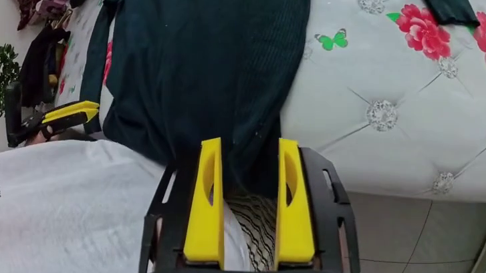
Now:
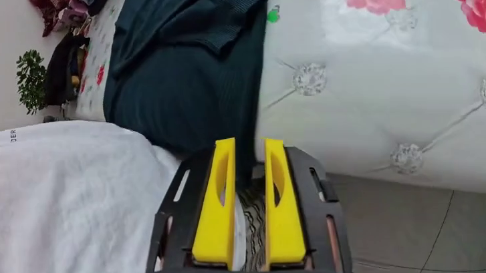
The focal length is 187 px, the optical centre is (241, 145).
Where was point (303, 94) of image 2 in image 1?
[376, 129]
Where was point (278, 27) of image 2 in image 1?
[347, 55]
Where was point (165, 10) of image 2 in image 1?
[189, 5]
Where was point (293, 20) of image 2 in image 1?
[362, 50]
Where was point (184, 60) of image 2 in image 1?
[227, 71]
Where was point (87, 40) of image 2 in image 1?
[67, 34]
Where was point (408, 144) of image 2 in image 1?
[446, 173]
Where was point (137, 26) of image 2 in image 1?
[144, 20]
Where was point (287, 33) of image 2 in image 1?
[358, 63]
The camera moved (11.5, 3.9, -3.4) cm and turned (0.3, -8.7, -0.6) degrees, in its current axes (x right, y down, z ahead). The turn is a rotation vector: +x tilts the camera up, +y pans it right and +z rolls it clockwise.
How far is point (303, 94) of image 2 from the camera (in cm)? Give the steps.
Match in image 1: (376, 129)
Lens distortion: too large to triangulate
Depth by eye ≈ 19.5 cm
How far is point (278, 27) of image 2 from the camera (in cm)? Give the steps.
Match in image 1: (347, 55)
Lens distortion: too large to triangulate
Depth by eye ≈ 20.9 cm
